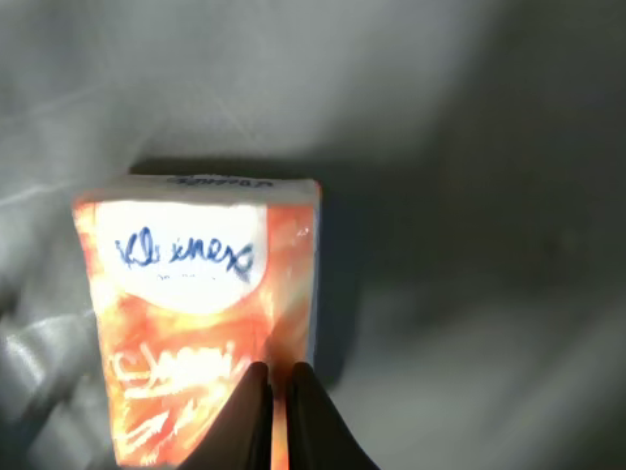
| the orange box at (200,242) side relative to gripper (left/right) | Left. |
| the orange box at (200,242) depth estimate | 8.5 centimetres. |
